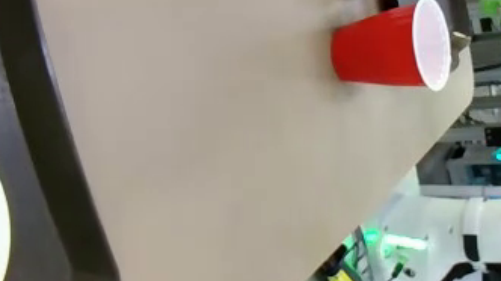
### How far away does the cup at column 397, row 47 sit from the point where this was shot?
approximately 53.4 cm

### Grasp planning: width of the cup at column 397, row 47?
approximately 7.8 cm

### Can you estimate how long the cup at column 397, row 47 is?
approximately 12.8 cm

